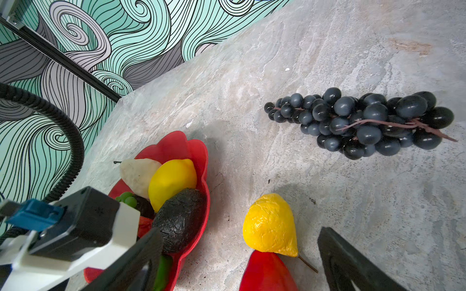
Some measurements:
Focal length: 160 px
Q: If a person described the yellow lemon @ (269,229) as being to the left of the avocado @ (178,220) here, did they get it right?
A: No.
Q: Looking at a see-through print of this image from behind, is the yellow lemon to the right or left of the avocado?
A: Left.
